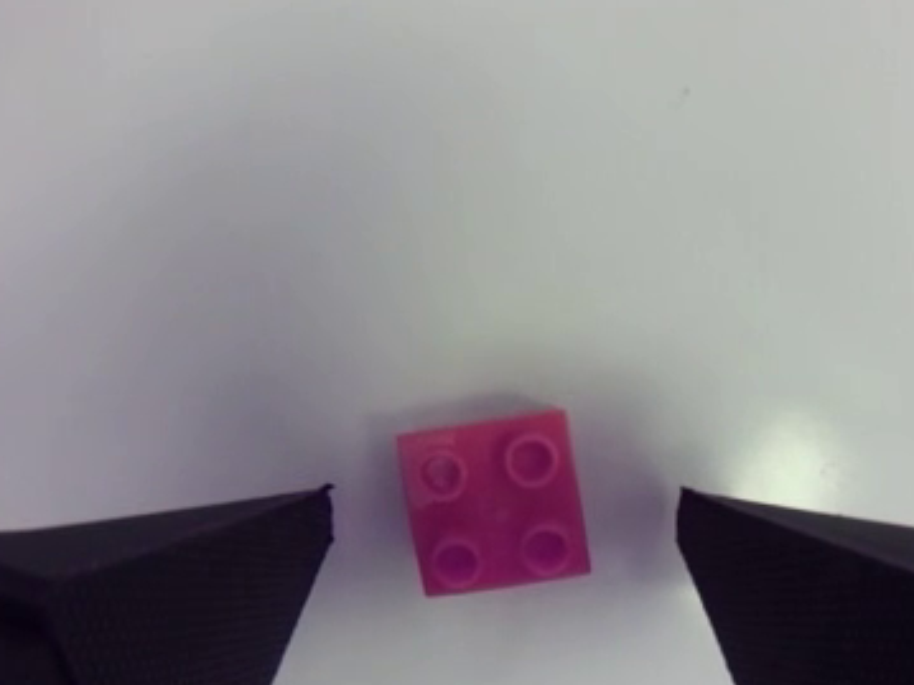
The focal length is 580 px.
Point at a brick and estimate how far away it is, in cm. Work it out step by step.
Pixel: (492, 500)
Opposite edges: (409, 517), (578, 489)
Size in the image = sqrt((578 - 409)^2 + (517 - 489)^2) = 171 px
True size: about 3.2 cm
Distance = focal length * true size / size in the image = 580 * 3.2 / 171 = 10.9 cm
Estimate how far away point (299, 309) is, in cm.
12.6
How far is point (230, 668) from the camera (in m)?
0.066
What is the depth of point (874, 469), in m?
0.121
